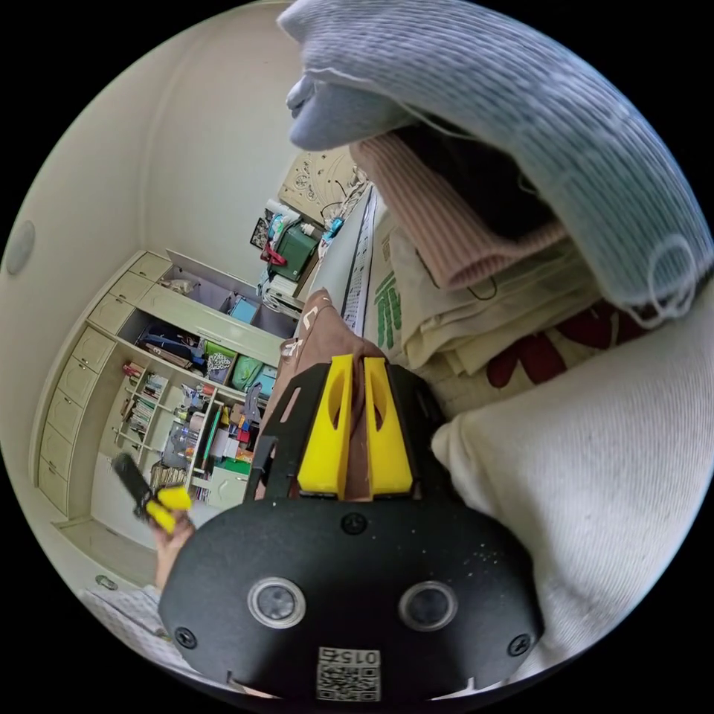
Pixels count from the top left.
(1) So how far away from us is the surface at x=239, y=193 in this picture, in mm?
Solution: 1738 millimetres.
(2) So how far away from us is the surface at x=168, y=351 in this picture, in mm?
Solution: 2055 millimetres.
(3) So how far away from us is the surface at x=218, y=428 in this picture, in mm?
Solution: 2369 millimetres.
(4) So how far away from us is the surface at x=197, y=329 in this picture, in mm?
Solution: 2350 millimetres.
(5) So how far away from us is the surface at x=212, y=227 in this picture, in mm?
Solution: 2035 millimetres.
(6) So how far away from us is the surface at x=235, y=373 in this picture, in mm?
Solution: 2550 millimetres.
